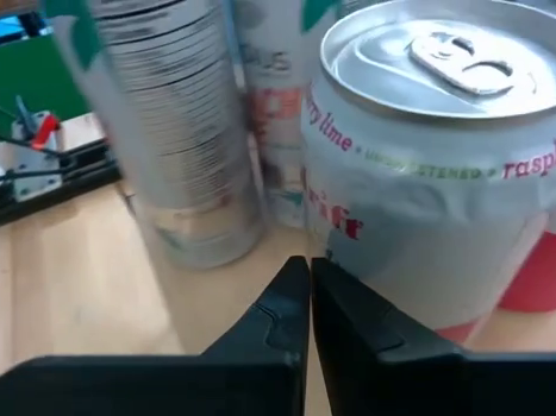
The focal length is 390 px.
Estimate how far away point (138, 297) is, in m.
0.366
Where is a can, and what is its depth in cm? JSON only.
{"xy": [447, 102], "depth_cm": 7.7}
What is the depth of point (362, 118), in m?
0.081
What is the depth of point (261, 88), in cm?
15.3
